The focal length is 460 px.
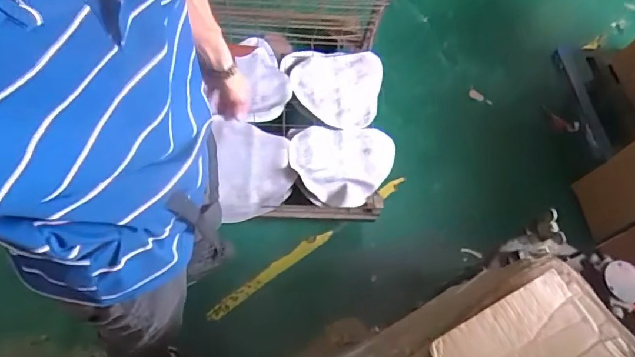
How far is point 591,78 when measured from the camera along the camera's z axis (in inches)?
71.16

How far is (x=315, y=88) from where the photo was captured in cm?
162.1

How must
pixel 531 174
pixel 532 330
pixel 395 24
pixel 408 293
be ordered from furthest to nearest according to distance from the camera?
pixel 395 24 > pixel 531 174 > pixel 408 293 > pixel 532 330

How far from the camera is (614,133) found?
1635 mm

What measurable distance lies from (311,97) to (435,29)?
32.96 inches

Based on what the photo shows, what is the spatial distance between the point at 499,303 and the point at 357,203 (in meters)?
0.77

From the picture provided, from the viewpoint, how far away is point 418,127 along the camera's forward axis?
1881 millimetres

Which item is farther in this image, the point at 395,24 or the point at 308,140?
the point at 395,24

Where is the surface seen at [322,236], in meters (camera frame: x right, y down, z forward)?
(0.017, 0.190, 1.524)

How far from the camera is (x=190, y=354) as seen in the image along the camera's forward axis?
132.5cm

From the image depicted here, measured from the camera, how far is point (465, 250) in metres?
1.58

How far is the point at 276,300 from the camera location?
4.912 feet

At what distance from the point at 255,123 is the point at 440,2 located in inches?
45.62

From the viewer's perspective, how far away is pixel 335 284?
4.998ft

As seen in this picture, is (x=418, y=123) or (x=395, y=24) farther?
(x=395, y=24)

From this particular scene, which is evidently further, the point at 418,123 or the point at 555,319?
the point at 418,123

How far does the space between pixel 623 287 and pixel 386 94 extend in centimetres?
120.9

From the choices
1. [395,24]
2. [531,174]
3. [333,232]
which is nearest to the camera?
[333,232]

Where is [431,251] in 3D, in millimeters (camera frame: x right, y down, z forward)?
(384, 246, 1571)

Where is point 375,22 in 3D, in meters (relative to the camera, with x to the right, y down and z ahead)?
(0.210, -0.570, 1.701)

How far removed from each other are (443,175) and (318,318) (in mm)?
731

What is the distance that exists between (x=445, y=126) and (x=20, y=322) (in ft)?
5.26

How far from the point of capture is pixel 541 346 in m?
0.66
